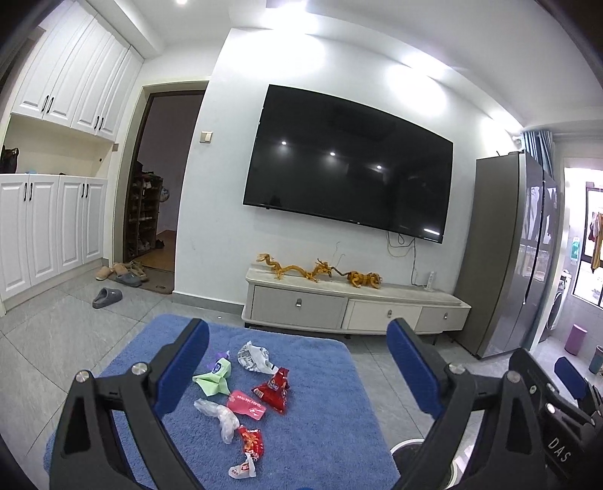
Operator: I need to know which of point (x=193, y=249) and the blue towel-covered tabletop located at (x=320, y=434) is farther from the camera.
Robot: Point (x=193, y=249), I'd say.
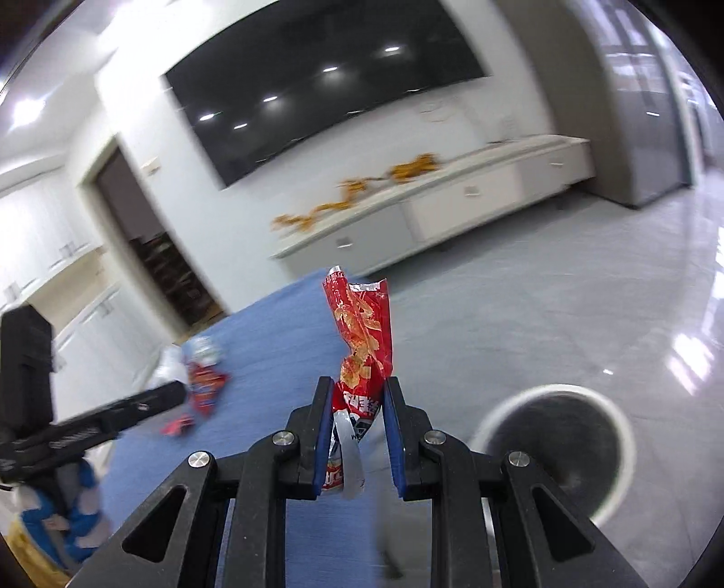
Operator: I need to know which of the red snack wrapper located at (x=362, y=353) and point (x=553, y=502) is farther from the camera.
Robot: The red snack wrapper located at (x=362, y=353), I'd say.
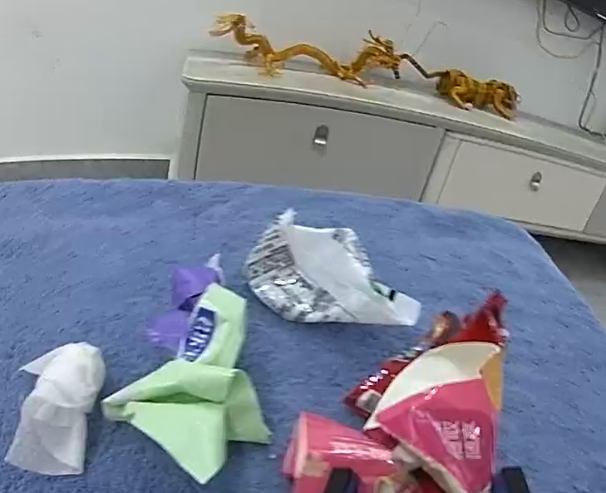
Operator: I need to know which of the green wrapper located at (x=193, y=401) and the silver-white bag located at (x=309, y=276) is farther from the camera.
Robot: The silver-white bag, I'd say.
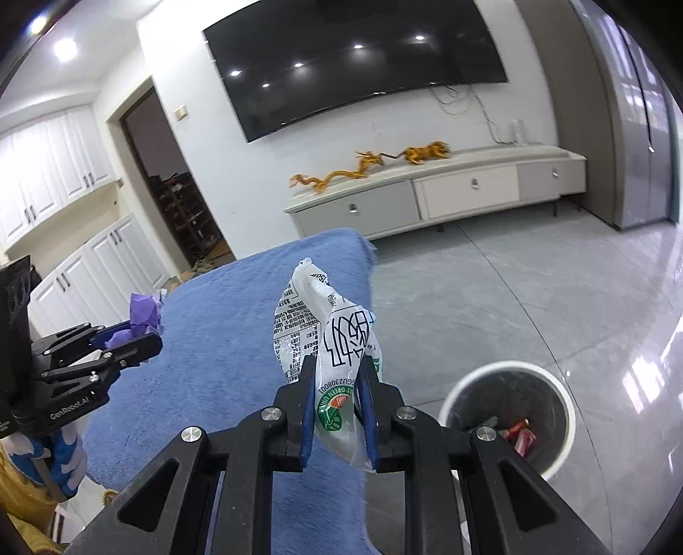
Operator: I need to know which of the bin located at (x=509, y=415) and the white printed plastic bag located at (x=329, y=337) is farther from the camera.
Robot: The bin, I'd say.
